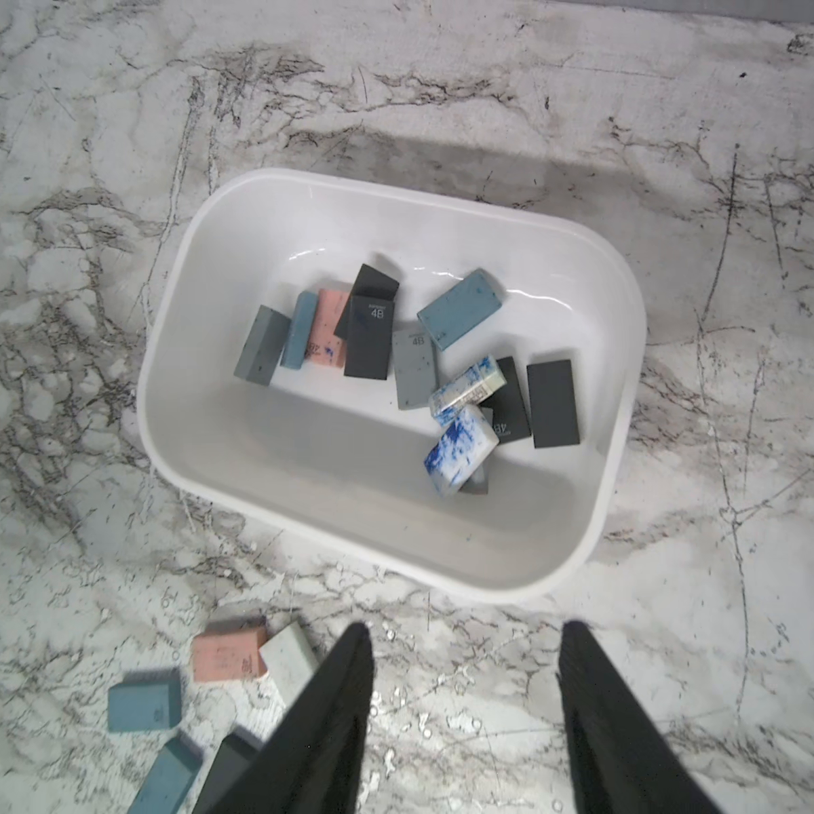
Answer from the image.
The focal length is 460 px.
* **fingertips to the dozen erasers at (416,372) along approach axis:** 19 cm
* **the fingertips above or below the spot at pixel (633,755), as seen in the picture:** above
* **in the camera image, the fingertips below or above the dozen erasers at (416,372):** below
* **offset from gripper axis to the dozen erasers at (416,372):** left: 3 cm / down: 2 cm
